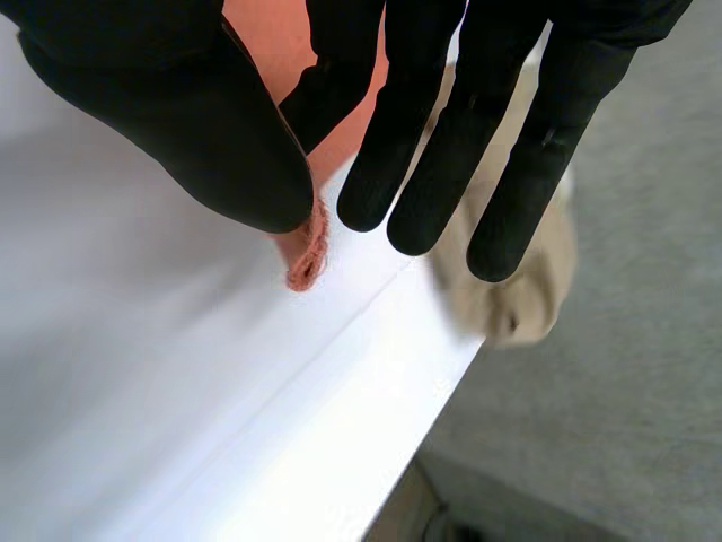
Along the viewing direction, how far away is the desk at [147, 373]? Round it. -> Depth: 0.21 m.
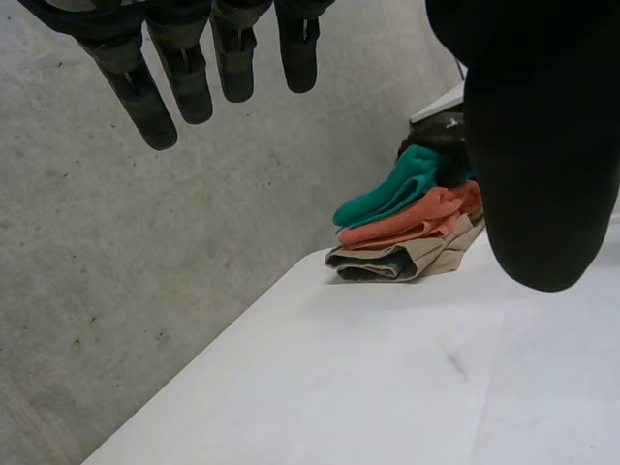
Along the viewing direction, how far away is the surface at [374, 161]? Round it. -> Depth: 1.40 m.
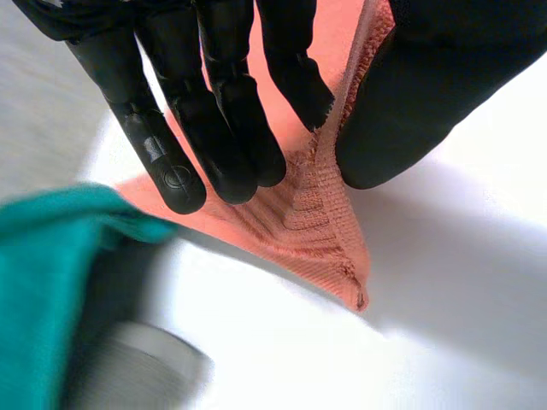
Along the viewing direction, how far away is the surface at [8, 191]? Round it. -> Depth: 0.61 m.
